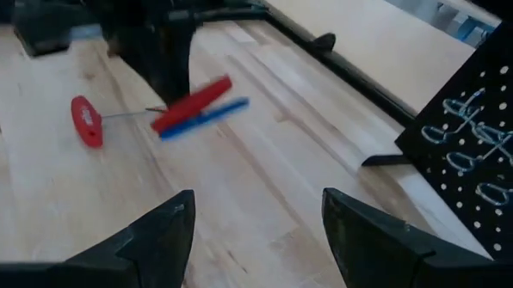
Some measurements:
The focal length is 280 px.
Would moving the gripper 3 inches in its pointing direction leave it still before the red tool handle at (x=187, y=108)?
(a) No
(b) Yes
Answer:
(b) Yes
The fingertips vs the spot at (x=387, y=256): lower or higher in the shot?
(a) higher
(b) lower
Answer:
(a) higher
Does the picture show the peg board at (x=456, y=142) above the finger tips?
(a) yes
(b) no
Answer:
(a) yes
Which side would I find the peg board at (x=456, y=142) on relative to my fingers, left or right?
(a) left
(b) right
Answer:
(b) right
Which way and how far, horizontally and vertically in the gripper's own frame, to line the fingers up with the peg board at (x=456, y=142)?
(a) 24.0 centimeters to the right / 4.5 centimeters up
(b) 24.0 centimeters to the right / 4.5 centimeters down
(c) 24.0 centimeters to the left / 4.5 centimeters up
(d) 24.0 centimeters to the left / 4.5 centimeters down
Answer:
(b) 24.0 centimeters to the right / 4.5 centimeters down
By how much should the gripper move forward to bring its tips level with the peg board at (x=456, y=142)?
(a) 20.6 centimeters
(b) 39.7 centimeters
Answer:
(a) 20.6 centimeters
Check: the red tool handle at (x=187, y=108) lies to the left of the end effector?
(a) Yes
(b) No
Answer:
(a) Yes
